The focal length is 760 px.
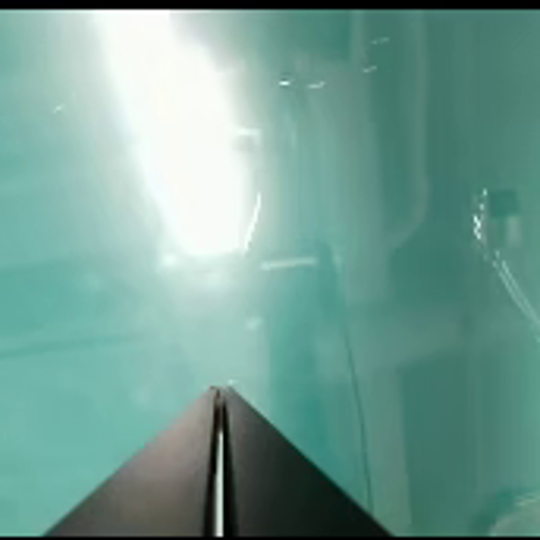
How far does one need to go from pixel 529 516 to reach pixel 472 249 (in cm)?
17.1

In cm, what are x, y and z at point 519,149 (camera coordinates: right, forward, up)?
(10.2, 31.7, 4.9)

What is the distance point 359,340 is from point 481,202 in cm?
8.8

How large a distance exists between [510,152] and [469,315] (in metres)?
0.080

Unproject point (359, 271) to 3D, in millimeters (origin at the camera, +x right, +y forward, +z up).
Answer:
(41, 350, -1)

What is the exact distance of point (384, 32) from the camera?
0.300 m

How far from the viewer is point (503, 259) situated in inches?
13.47

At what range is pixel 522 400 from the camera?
1.251 feet

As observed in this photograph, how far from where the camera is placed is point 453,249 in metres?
0.341

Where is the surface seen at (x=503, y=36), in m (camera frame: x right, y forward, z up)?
(0.089, 0.295, 0.089)

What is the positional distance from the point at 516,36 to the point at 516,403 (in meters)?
0.181

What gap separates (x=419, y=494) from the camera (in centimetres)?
41.3

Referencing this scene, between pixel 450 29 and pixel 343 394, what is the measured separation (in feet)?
0.596

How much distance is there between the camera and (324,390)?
38.4 centimetres

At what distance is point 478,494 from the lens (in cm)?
41.2

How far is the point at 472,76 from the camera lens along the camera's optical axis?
0.304 meters

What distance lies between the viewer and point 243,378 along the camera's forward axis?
0.380 metres

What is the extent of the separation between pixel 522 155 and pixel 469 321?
0.083 m
